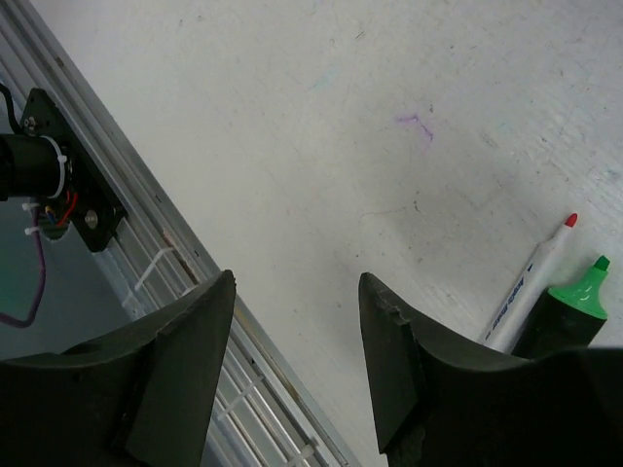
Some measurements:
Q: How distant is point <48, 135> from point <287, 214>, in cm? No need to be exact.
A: 33
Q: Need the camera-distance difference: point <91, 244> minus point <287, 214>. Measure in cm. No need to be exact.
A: 12
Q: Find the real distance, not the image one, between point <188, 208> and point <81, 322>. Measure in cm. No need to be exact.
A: 24
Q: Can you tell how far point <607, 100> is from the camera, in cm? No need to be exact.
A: 18
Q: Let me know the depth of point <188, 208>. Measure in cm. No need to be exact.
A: 33
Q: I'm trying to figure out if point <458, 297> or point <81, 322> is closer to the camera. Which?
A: point <458, 297>
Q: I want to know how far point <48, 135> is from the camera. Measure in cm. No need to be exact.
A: 42
